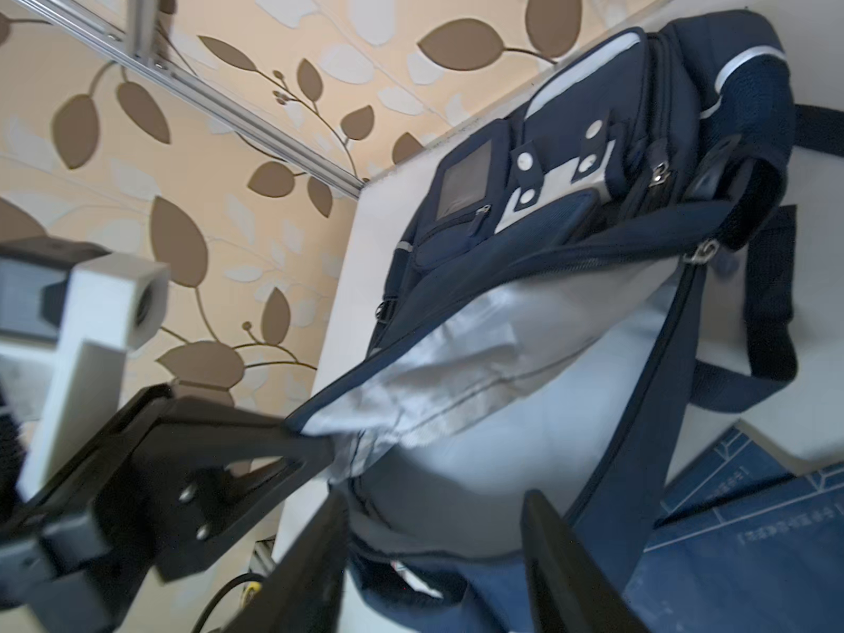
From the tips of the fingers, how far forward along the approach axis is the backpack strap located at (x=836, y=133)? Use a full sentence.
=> The backpack strap located at (x=836, y=133) lies ahead of the gripper tips, along the gripper axis, by 19.5cm.
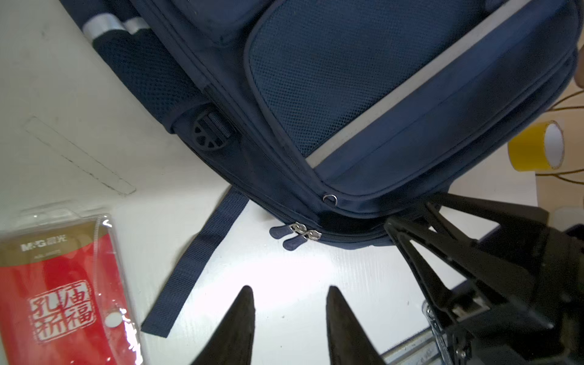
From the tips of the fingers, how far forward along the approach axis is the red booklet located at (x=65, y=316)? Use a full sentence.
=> The red booklet located at (x=65, y=316) lies ahead of the gripper tips, along the gripper axis, by 3.9cm.
